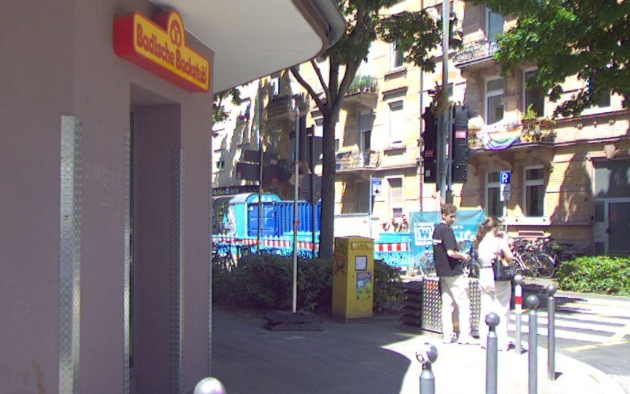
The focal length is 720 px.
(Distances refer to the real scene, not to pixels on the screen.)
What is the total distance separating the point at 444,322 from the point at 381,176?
885 inches

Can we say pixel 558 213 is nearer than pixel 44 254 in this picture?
No

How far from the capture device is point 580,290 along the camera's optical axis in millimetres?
18060

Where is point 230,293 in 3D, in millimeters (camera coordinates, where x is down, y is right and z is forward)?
(1536, -1416, 11851)

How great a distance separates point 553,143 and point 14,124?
83.8 feet

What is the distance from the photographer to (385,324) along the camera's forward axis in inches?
421

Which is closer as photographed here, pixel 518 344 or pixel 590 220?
pixel 518 344

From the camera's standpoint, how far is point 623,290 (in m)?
17.5

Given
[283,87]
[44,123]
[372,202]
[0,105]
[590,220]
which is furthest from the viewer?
[283,87]

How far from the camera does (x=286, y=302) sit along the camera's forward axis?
38.5ft

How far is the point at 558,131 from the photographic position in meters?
27.4

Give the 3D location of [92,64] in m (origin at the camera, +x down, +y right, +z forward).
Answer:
(-0.85, -1.48, 4.69)

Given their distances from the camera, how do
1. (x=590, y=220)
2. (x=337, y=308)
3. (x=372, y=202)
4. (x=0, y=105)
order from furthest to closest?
(x=372, y=202) → (x=590, y=220) → (x=337, y=308) → (x=0, y=105)

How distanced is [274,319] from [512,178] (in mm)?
21429

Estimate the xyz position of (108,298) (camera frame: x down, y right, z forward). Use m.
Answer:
(0.79, -1.67, 5.67)

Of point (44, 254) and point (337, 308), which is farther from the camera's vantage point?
point (337, 308)

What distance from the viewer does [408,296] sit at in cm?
1056

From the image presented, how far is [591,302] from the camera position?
14882 millimetres

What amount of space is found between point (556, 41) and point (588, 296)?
5902mm

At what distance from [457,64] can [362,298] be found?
22.3 m

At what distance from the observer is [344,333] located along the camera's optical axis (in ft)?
31.3

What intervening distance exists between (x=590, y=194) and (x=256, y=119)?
2416cm

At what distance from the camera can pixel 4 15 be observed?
3928 mm
